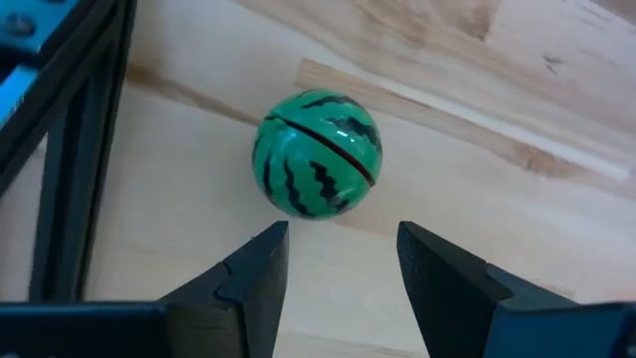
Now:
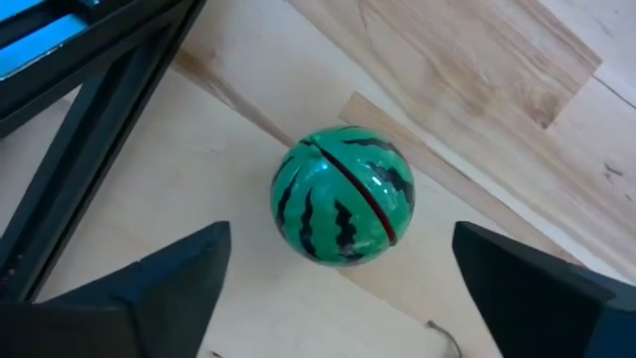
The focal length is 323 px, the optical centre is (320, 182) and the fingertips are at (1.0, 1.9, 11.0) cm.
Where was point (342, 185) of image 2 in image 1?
[312, 146]
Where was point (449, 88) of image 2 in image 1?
[387, 28]
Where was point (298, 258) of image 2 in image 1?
[295, 220]
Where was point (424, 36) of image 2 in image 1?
out of view
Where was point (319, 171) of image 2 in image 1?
[290, 140]
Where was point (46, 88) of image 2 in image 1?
[20, 145]
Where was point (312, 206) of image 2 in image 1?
[292, 172]
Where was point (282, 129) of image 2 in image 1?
[247, 112]
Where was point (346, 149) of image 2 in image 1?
[306, 113]
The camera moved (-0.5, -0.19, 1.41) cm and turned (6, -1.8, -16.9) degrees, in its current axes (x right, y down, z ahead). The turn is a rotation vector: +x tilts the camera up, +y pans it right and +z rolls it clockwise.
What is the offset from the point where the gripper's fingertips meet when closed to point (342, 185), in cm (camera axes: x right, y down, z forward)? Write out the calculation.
Same point in image 1: (312, 146)
Lens distortion: small
Without the rotation = (312, 146) rotated by (-6, 1.8, 16.9) degrees = (328, 180)
Disparity in x = 328 - 342 = -14 px
Pixels from centre = 328 - 320 = 8 px
Depth = (focal length × move right - pixels from centre × move ahead) / disparity = (323 × (-0.5) - 8 × 1.41) / (-14) = (-161.5 - 11.28) / (-14) = -172.78 / (-14) = 12.3 cm
Right of the camera = (x - centre x) × depth / focal length = (342 - 320) × 12.3 / 323 = 0.8 cm
Down from the camera = (y - centre y) × depth / focal length = (185 - 182) × 12.3 / 323 = 0.1 cm
From the fingertips = (right, down, depth) - fingertips = (0.8, 0.1, 12.3) - (1.0, 1.9, 11.0) = (-0.2, -1.8, 1.3) cm
Is that point where the fingertips would close? no
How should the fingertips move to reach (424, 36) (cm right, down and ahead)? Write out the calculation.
Same point in image 1: out of view, so can't triangulate
Estimated depth ≈ 16.0 cm
Right of the camera = (x - centre x) × depth / focal length = (424 - 320) × 16.0 / 323 = 5.2 cm
Down from the camera = (y - centre y) × depth / focal length = (36 - 182) × 16.0 / 323 = -7.2 cm
From the fingertips = (right, down, depth) - fingertips = (5.2, -7.2, 16.0) - (1.0, 1.9, 11.0) = (4.2, -9.1, 5.0) cm
Is that point where the fingertips would close? no
